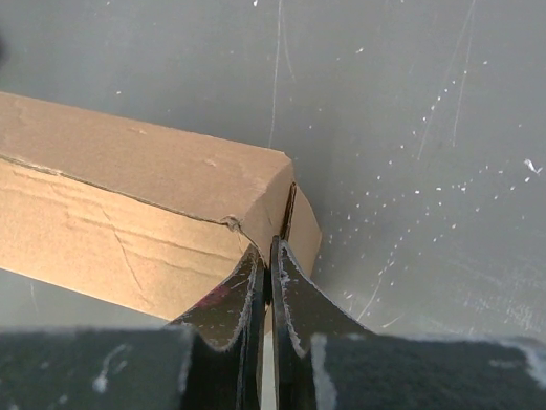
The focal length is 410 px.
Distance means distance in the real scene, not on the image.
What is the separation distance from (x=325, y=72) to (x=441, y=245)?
0.171m

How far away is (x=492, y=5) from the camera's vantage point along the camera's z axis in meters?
0.316

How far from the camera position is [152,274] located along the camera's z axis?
0.162 m

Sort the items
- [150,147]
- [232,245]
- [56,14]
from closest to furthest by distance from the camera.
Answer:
[232,245] → [150,147] → [56,14]

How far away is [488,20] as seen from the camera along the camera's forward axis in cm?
31.6

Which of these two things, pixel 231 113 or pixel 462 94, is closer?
pixel 462 94

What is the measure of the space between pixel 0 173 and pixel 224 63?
24.6cm

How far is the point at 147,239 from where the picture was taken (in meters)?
0.160

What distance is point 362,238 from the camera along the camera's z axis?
32.1 cm

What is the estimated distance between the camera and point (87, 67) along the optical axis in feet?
1.394

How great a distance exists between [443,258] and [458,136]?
0.307 ft

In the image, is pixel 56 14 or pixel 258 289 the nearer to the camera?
pixel 258 289

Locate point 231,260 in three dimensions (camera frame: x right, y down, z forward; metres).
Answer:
(-0.015, 0.020, 0.153)

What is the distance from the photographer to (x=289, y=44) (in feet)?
1.188

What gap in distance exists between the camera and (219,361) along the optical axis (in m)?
0.042

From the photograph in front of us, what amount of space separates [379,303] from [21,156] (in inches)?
9.87

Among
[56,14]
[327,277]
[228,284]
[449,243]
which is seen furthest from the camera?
[56,14]

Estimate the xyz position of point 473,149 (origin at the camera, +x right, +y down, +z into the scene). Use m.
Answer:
(0.152, -0.042, 0.306)

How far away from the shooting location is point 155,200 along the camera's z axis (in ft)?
0.480

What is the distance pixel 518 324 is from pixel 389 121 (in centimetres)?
17.5

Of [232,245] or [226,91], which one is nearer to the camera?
[232,245]

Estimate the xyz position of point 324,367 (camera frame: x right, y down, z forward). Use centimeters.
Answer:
(0.4, 1.3, 3.3)

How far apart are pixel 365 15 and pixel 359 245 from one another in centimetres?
19.7
